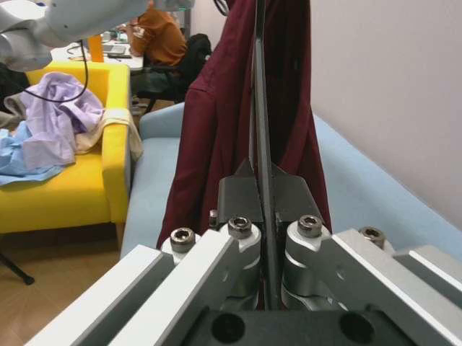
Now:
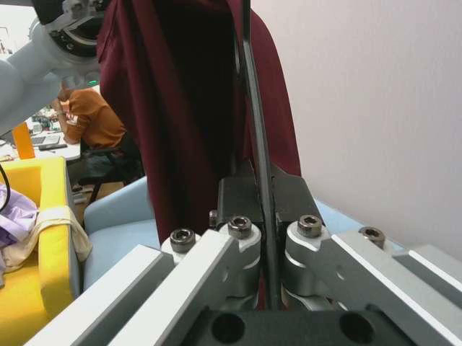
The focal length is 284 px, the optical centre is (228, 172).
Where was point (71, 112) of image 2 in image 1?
[138, 24]
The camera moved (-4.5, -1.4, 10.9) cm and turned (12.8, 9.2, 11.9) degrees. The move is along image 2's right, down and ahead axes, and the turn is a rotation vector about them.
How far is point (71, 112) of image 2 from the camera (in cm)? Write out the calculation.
In image 1: (138, 24)
Lens distortion: small
Without the rotation = (138, 24) rotated by (-12.8, -9.2, -11.9) degrees = (72, 115)
Parallax in y = 115 − 112 = 3 px, too small to triangulate
Estimated depth ≈ 158.1 cm
